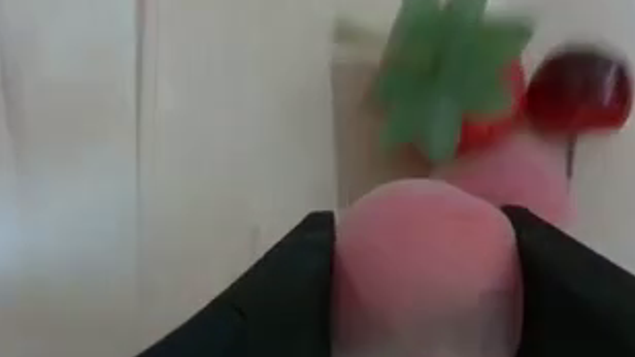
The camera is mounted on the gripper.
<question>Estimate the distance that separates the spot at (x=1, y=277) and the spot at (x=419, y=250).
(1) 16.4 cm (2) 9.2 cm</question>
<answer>2</answer>
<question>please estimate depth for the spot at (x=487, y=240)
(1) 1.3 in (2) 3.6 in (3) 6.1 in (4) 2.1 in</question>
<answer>2</answer>
